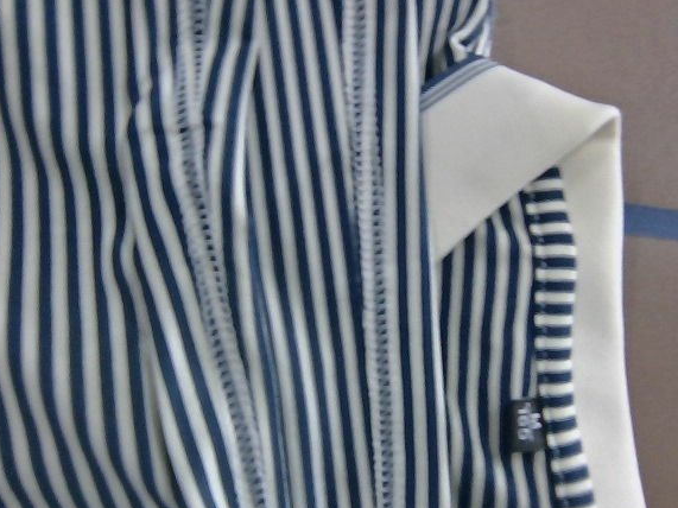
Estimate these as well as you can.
Q: depth of pixel (x=33, y=119)
In centimetres, please.
A: approx. 14.4 cm
Q: I need to know: is pixel (x=340, y=266) over 7 cm from the camera? Reply YES or NO.
A: YES
Q: Camera-to-pixel (x=185, y=169) range? In centimetres, please.
A: approx. 14.3 cm
